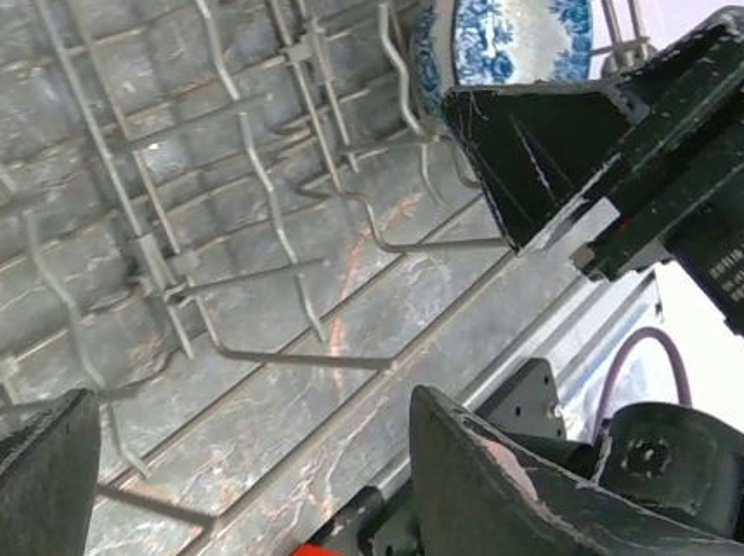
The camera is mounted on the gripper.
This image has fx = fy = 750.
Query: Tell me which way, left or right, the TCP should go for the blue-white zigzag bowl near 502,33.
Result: right
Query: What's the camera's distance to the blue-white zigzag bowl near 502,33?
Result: 41.5 centimeters
